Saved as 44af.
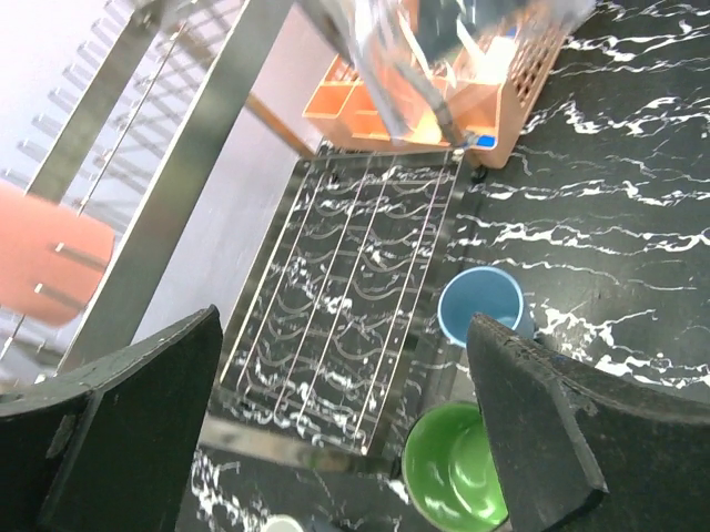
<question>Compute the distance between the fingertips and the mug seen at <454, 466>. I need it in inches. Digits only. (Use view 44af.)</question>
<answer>14.3</answer>
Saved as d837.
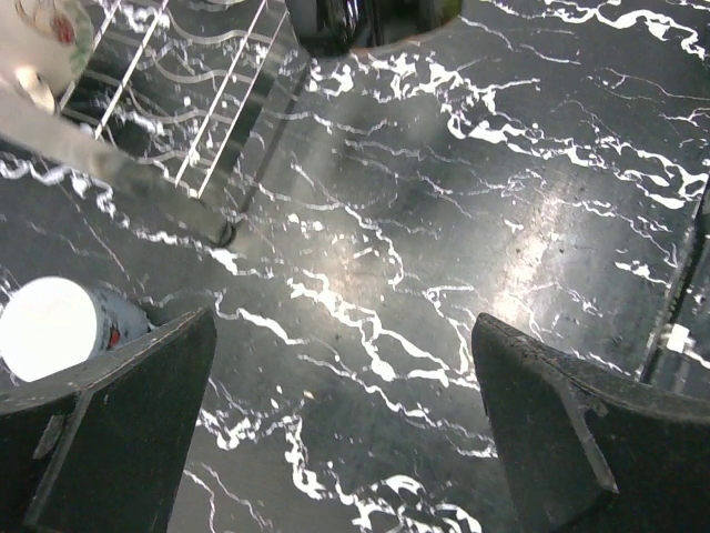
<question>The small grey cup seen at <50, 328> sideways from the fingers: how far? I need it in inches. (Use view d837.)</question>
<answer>left 7.7</answer>
